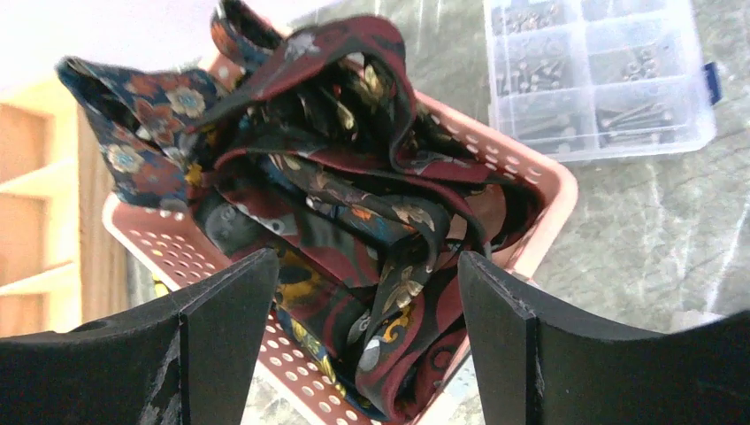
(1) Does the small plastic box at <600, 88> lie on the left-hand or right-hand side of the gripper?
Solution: Right for the small plastic box at <600, 88>.
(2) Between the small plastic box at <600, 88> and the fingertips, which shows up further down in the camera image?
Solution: The fingertips are further down in the camera image.
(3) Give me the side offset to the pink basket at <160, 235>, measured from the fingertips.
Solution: For the pink basket: 0.180 metres to the left.
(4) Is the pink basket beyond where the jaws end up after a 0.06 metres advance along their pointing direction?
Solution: Yes.
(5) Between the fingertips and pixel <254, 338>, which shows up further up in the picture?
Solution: In the picture, the fingertips appear further up.
